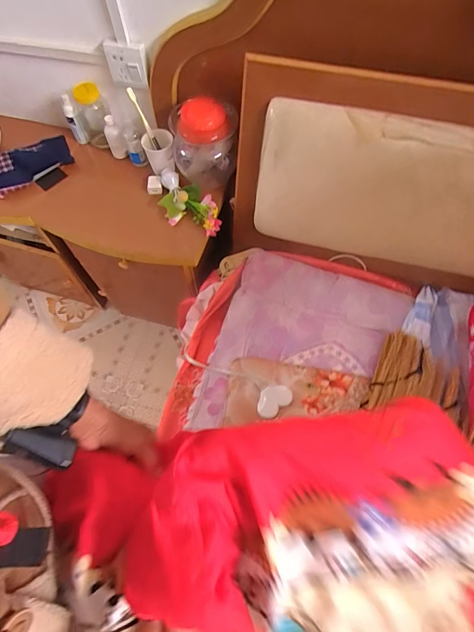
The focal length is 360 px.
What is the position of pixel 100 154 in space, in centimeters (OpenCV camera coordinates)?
(-33.9, -40.3, 89.3)

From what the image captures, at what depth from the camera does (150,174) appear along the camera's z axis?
2.769 feet

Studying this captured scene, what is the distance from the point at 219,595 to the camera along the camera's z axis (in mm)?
287

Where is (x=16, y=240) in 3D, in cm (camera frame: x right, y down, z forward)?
(-59.4, -20.3, 96.4)

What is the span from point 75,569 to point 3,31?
865 mm

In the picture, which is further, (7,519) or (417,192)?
(417,192)

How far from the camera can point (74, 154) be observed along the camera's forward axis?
92.9cm

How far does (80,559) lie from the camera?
38.7cm

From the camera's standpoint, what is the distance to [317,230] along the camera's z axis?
80.3 centimetres

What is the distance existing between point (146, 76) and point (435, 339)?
0.828 metres

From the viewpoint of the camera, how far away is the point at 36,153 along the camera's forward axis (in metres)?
0.847

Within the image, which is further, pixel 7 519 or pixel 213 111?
pixel 213 111

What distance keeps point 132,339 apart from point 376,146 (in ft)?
3.127

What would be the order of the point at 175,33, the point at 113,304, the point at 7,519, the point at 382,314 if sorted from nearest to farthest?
the point at 7,519 < the point at 175,33 < the point at 382,314 < the point at 113,304

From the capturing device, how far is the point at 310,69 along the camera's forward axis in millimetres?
598

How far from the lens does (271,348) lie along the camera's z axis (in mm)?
812

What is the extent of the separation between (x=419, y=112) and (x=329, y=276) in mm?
367

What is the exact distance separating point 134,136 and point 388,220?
0.579 metres

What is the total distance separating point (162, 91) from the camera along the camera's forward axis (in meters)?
0.816

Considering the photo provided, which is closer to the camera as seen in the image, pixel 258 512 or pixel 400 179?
pixel 258 512

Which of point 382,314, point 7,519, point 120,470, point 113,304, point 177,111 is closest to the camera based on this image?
point 7,519

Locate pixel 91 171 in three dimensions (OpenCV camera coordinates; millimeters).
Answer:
(-378, -374, 929)

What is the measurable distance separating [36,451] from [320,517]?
0.940ft
